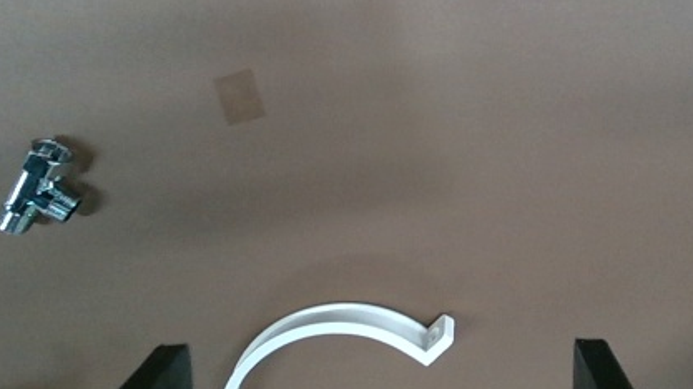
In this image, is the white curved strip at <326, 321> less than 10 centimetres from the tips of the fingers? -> no
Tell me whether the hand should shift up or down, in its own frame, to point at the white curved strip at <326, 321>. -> down
